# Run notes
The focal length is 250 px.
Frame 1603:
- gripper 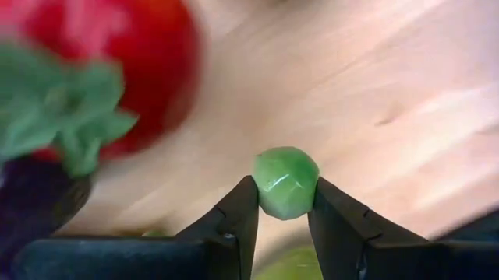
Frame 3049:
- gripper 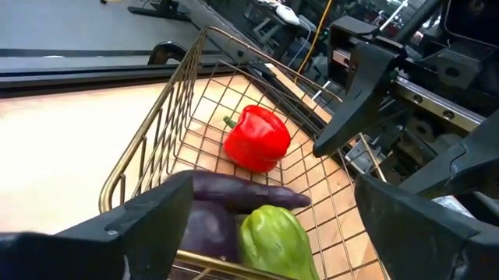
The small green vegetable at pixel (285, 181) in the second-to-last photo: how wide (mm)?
25 millimetres
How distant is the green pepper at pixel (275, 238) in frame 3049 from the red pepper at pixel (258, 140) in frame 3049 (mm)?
120 millimetres
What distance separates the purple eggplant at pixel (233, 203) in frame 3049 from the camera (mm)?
237 millimetres
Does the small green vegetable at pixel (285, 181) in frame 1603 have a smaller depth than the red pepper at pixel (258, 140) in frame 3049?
yes
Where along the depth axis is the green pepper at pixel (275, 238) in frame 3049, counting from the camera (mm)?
218 millimetres
